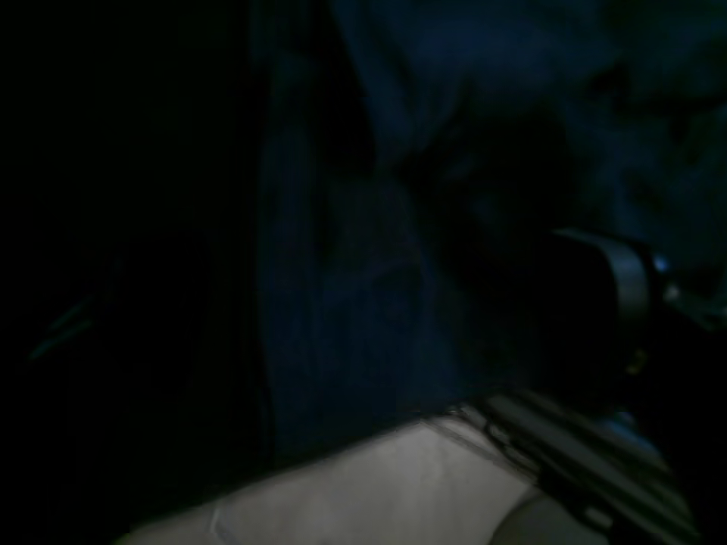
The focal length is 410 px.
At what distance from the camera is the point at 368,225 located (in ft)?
0.436

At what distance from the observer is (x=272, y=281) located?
0.390 ft

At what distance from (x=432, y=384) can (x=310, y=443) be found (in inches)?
1.92

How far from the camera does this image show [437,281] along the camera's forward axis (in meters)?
0.149

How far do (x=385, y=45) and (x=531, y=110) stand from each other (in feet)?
0.212

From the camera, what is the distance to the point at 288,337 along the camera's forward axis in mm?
122

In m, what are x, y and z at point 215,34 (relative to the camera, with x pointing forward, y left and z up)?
(0.105, 0.037, 0.060)

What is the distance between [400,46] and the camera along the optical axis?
12.3cm

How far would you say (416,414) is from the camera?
148 millimetres

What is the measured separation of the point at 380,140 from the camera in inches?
4.91

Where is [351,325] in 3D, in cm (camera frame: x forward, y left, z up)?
(13.3, 0.4, -1.7)

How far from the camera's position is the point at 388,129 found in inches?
4.91

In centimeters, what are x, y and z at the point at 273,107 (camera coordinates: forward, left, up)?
(11.1, 2.4, 4.4)

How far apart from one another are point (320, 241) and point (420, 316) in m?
0.047

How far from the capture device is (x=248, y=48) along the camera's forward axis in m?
0.108

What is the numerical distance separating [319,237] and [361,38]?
0.058 m

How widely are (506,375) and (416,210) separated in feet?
0.255

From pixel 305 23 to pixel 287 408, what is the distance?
10.9 centimetres

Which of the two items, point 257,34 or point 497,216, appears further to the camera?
point 497,216
